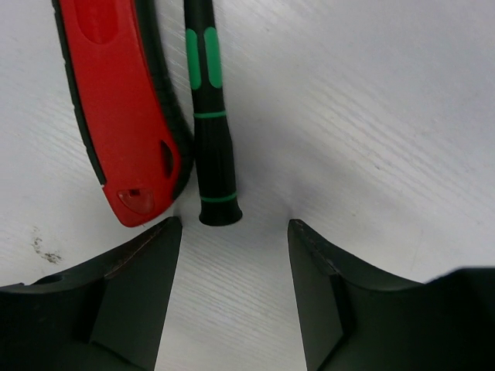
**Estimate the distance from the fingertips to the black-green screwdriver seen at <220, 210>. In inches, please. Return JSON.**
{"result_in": 0.8}

